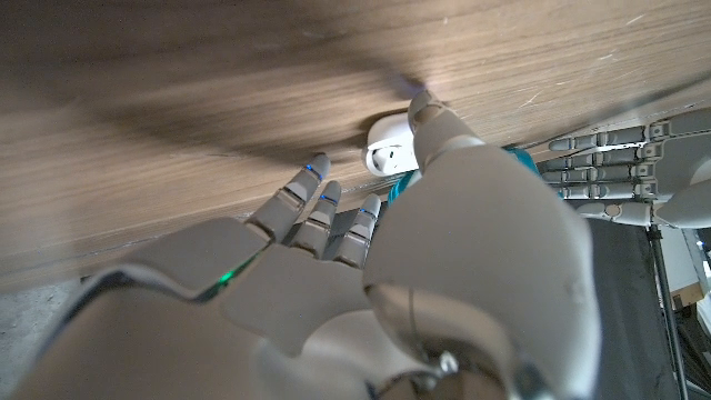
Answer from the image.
Query: If I drew a straight line from the case at (388,147) to the spot at (632,360), how long would it be? [centimeters]
Result: 106.2
Query: If I drew a straight line from the spot at (462,37) to the spot at (534,136), how long would it be? [centimeters]
Result: 29.8
Query: If I drew a straight line from the spot at (294,168) to the spot at (118,61), how long would it be? [centimeters]
Result: 13.1
Query: If I drew a straight line from the spot at (274,185) to the spot at (614,356), how long would it be? [centimeters]
Result: 104.1
Query: Say whether the case at (388,147) is located less than 20 centimeters from the camera that shot this. Yes or no?
Result: Yes.
Query: How far away does the spot at (294,168) sit from the point where this was shot? [centimeters]
Result: 20.0
